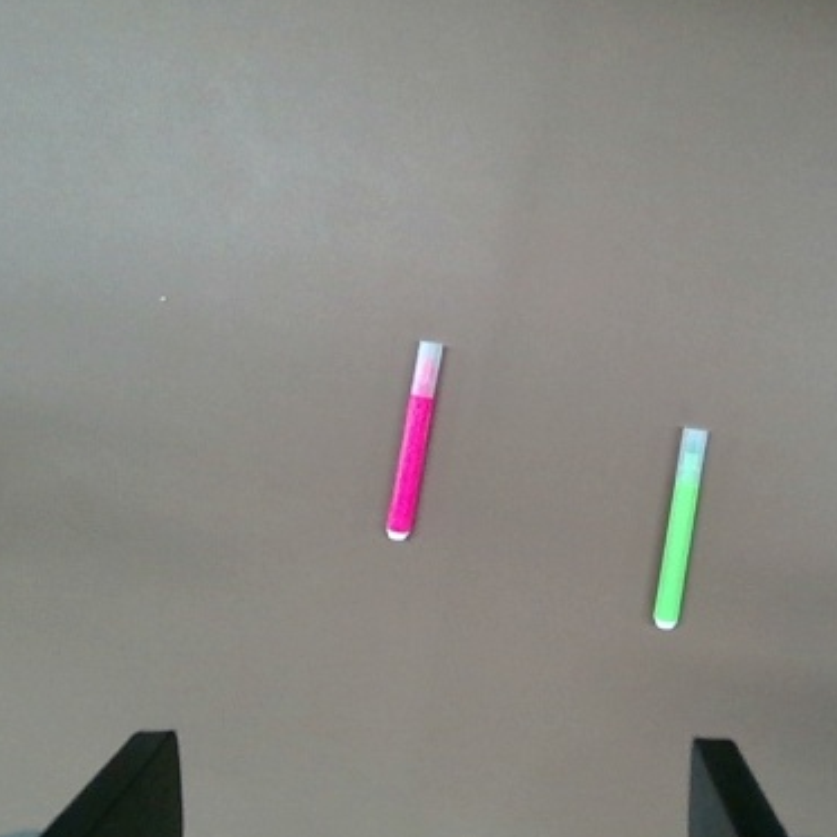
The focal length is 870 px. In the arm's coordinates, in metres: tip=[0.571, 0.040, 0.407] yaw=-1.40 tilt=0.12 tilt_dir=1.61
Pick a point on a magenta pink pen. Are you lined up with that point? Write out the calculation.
Magenta pink pen: at (429, 355)
Spot straight below the gripper: (552, 470)
Offset right in the picture: about -0.079 m
Offset up in the picture: about 0.077 m
Picture right, in the arm's axes = (cos(yaw), sin(yaw)) = (cos(-1.40), sin(-1.40)) = (0.170, -0.985)
Picture up, in the arm's axes = (-sin(yaw), cos(yaw)) = (0.985, 0.170)
Move = offset right * picture right + offset up * picture up = -0.079 * (0.170, -0.985) + 0.077 * (0.985, 0.170) = (0.062, 0.091) m
New position = tip + move = (0.571, 0.040) + (0.062, 0.091) = (0.633, 0.131) m
Length of the move = sqrt(0.062^2 + 0.091^2) = 0.110 m
Lined up (within 0.02 m)? 0.110 >= 0.02, so no
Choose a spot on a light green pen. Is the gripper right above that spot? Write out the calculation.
Light green pen: at (692, 438)
Spot straight below the gripper: (552, 470)
Offset right in the picture: about 0.090 m
Offset up in the picture: about 0.021 m
Picture right, in the arm's axes = (cos(yaw), sin(yaw)) = (cos(-1.40), sin(-1.40)) = (0.170, -0.985)
Picture up, in the arm's axes = (-sin(yaw), cos(yaw)) = (0.985, 0.170)
Move = offset right * picture right + offset up * picture up = 0.090 * (0.170, -0.985) + 0.021 * (0.985, 0.170) = (0.036, -0.085) m
New position = tip + move = (0.571, 0.040) + (0.036, -0.085) = (0.607, -0.045) m
Length of the move = sqrt(0.036^2 + (-0.085)^2) = 0.092 m
Lined up (within 0.02 m)? 0.092 >= 0.02, so no
